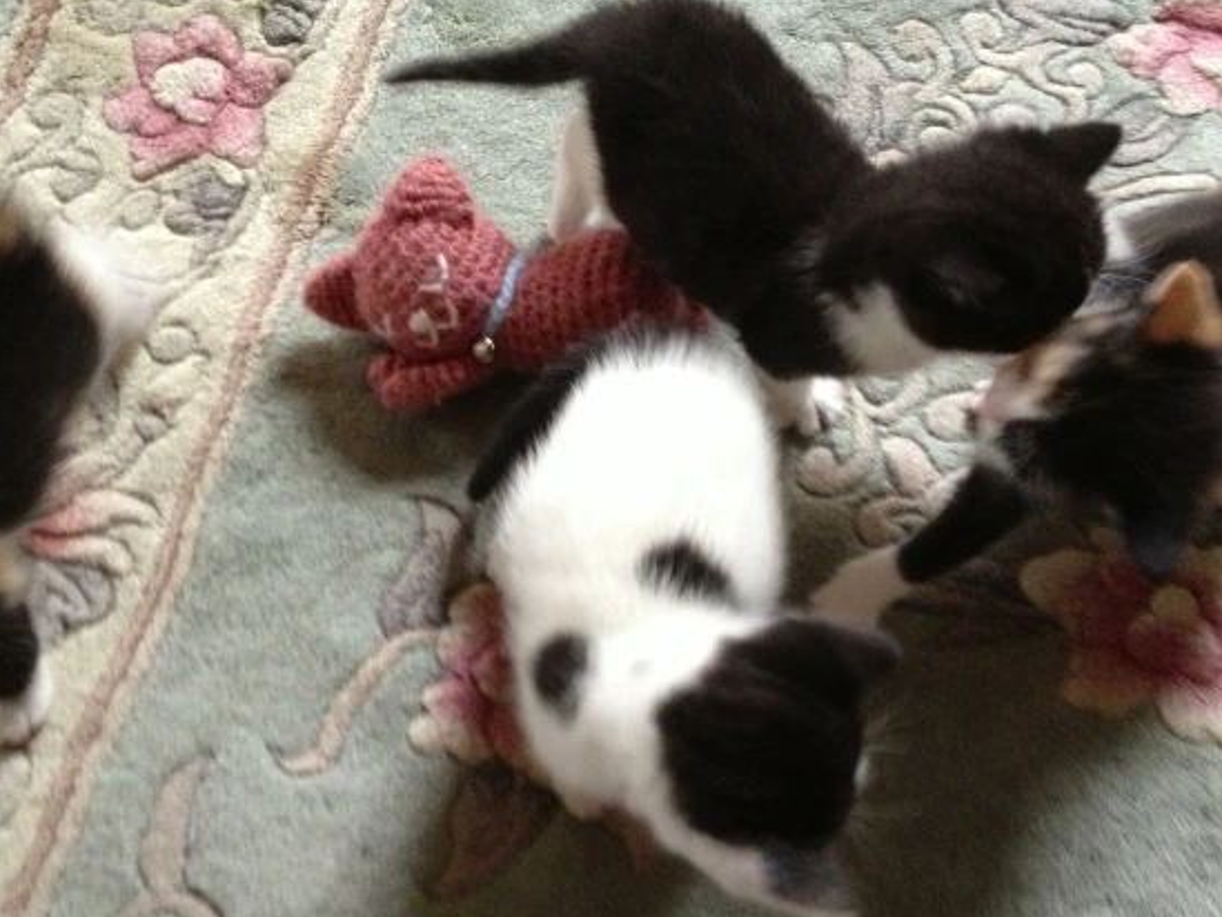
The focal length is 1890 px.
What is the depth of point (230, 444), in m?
0.75
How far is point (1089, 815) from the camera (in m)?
0.68
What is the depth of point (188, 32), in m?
0.83
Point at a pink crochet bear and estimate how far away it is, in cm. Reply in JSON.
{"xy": [475, 290], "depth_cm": 72.3}
